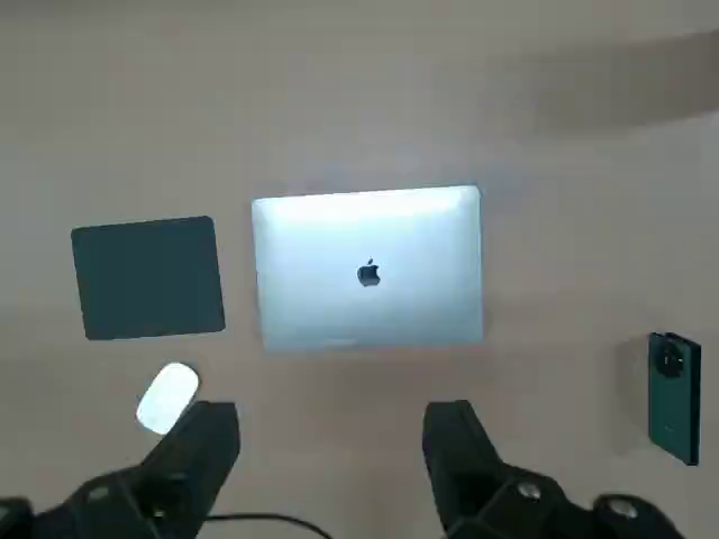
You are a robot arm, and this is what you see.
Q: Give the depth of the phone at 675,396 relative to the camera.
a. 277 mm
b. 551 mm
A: b. 551 mm
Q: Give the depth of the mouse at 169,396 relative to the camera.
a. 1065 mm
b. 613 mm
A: b. 613 mm
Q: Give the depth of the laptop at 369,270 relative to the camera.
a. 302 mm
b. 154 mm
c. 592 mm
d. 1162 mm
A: c. 592 mm
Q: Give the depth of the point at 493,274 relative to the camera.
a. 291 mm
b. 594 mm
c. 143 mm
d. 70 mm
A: b. 594 mm
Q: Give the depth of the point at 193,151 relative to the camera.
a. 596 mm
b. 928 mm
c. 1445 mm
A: a. 596 mm
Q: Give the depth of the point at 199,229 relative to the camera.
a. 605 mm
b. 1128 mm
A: a. 605 mm
